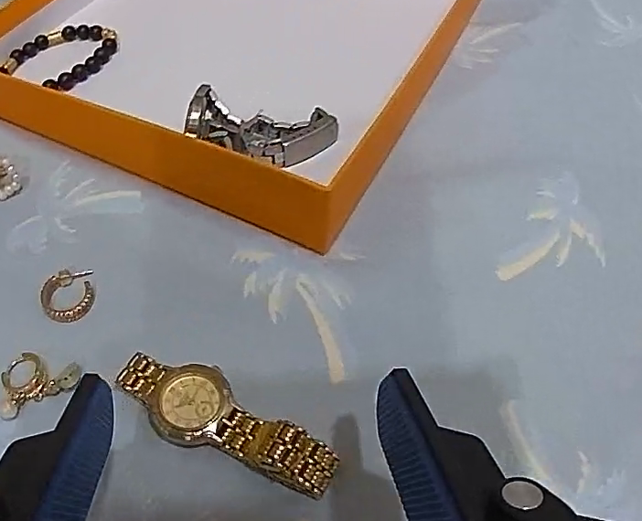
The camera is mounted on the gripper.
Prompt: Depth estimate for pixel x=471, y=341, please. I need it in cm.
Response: 16.6 cm from the camera.

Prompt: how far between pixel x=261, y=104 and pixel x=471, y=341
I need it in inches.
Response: Around 5.2 in.

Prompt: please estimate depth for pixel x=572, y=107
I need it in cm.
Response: Looks like 23.2 cm.

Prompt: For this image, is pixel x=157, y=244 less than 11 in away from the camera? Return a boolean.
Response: True

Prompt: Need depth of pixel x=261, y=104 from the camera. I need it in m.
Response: Depth: 0.232 m.

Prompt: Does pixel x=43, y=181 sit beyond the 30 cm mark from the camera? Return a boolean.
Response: False

